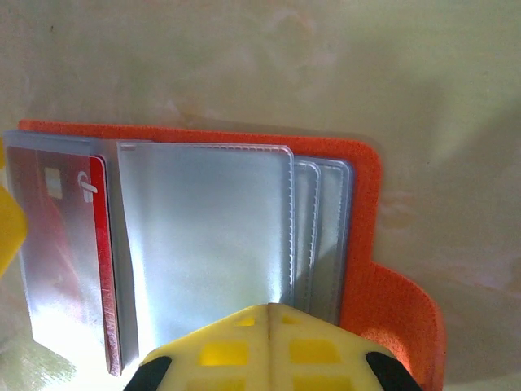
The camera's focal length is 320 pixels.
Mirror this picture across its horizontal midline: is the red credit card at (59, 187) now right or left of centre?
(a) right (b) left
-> (b)
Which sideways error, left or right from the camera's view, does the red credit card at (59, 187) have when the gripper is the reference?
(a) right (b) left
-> (b)
